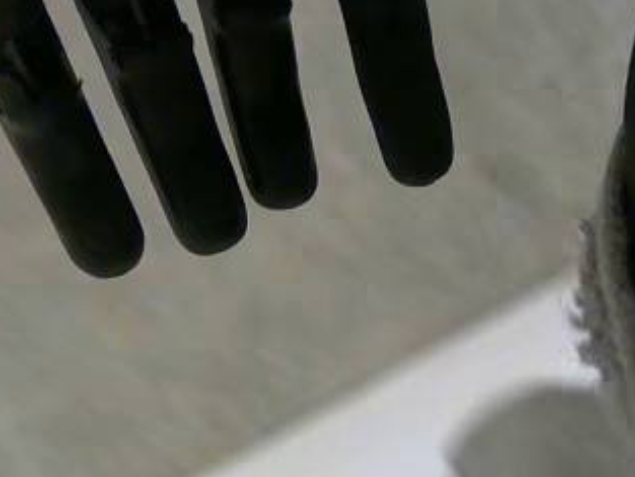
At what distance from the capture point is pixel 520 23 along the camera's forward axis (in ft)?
2.167

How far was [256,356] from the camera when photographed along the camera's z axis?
0.648 m

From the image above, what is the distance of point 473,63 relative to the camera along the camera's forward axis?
0.658 meters

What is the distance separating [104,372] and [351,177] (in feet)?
0.822

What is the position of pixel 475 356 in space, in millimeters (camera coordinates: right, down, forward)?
(124, 93, 614)

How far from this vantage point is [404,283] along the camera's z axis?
66.0 cm

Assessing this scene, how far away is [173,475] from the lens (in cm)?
64.5

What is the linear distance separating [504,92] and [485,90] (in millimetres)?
16

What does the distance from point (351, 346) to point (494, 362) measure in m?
0.125

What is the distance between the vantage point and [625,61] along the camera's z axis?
2.210ft

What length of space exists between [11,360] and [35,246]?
0.091 meters

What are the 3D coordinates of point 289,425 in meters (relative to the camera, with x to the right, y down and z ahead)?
(-0.023, 0.156, 0.653)

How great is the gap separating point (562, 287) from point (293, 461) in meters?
0.268

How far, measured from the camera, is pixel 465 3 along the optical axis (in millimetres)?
654

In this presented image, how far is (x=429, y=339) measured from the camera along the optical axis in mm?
665

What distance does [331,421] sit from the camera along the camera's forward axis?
628mm

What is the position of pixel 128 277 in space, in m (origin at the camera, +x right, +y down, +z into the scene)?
(-0.147, 0.031, 0.634)

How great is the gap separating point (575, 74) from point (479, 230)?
6.01 inches
